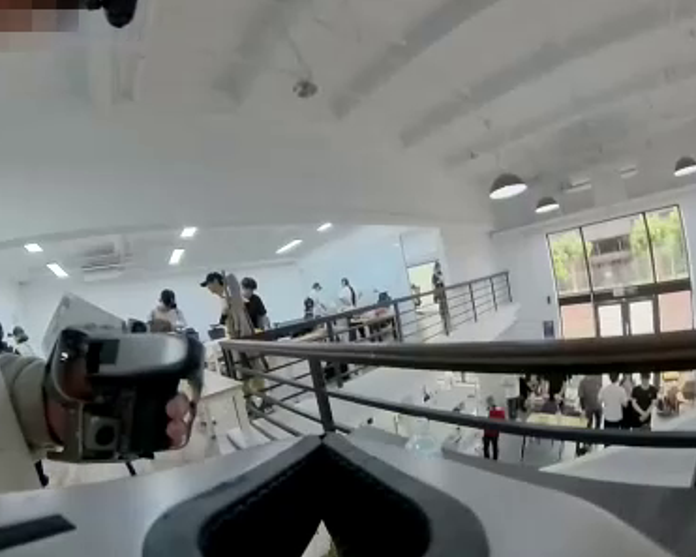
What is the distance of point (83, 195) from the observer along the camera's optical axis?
1825 millimetres

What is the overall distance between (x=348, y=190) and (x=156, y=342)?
13.119 feet

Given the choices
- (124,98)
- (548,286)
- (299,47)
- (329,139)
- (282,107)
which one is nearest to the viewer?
(124,98)

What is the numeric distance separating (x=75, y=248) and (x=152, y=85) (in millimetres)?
4621

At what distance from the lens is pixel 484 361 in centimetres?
68.4

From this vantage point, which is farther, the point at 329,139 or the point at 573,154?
the point at 573,154

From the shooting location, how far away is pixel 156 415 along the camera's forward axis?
174 mm

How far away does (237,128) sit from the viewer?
2.864m

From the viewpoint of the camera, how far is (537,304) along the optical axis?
6334 mm

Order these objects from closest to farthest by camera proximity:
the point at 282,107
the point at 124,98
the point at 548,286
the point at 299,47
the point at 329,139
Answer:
1. the point at 124,98
2. the point at 299,47
3. the point at 282,107
4. the point at 329,139
5. the point at 548,286

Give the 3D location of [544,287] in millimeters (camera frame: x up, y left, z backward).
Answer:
(-169, -4792, -6211)

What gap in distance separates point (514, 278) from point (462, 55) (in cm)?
530.3

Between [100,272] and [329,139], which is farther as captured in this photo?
[100,272]

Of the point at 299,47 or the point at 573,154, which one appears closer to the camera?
the point at 299,47

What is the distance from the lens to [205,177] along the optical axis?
262.4 cm

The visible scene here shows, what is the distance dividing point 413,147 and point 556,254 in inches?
175.41

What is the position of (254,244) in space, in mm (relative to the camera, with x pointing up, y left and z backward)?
(752, 2024, -5916)

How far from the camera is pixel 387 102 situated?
12.144 ft

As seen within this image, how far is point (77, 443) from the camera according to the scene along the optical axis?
0.145 meters

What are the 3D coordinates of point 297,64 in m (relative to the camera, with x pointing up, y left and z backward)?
(2.301, 0.499, -2.629)

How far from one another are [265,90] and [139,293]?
16.363 ft

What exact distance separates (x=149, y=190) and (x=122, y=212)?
0.329m

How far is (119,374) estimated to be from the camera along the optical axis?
0.154 metres
